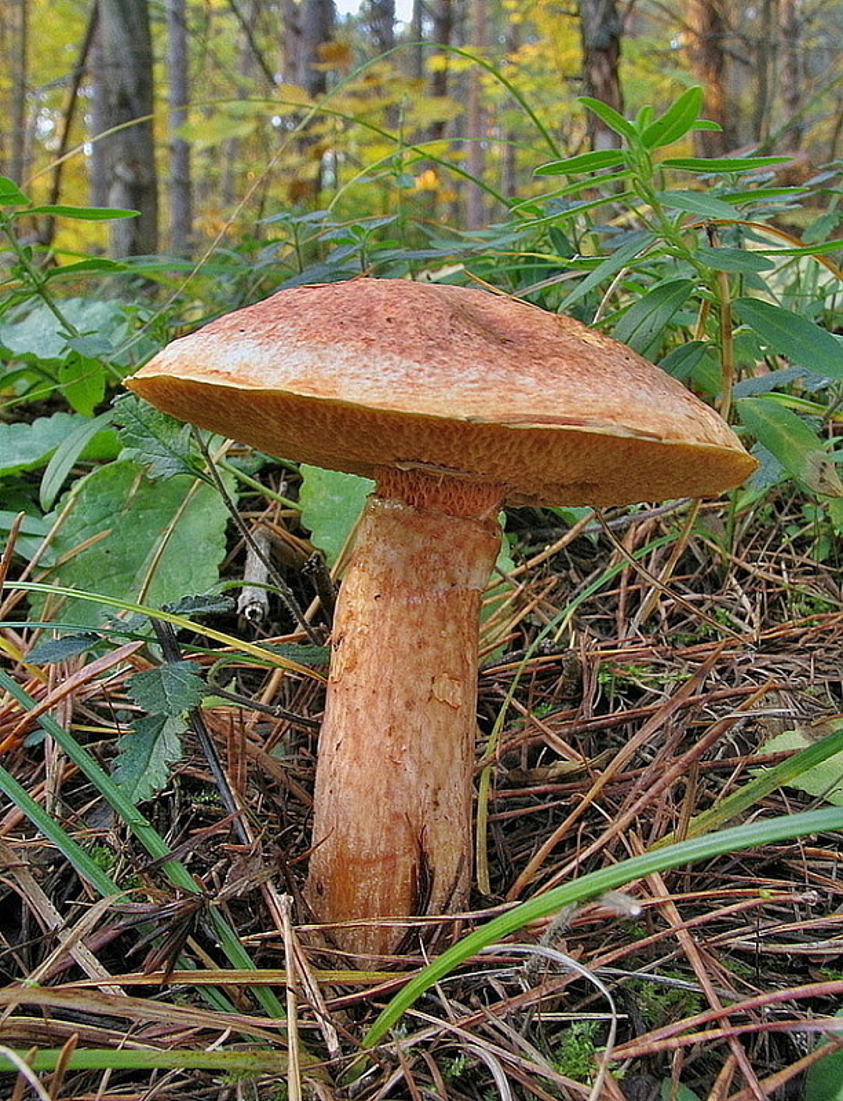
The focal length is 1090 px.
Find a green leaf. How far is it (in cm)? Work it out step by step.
Pixel: (137, 540)
Edges: (33, 597), (226, 511)
Size in pixels = √((226 - 33)² + (597 - 511)²) = 211 px
Actual size ≈ 5.1 cm
Distance = focal length · actual size / size in pixels = 1090 · 5.1 / 211 = 26.3 cm
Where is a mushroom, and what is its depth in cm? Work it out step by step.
Pixel: (430, 531)
Edges: (375, 950), (458, 289)
Size in pixels = √((458 - 375)² + (950 - 289)²) = 666 px
Actual size ≈ 11.9 cm
Distance = focal length · actual size / size in pixels = 1090 · 11.9 / 666 = 19.5 cm
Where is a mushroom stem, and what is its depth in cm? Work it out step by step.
Pixel: (402, 714)
Edges: (369, 950), (431, 479)
Size in pixels = √((431 - 369)² + (950 - 479)²) = 475 px
Actual size ≈ 8.8 cm
Distance = focal length · actual size / size in pixels = 1090 · 8.8 / 475 = 20.2 cm
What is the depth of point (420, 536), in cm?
20.5
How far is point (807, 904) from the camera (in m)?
0.197
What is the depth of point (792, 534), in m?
0.281
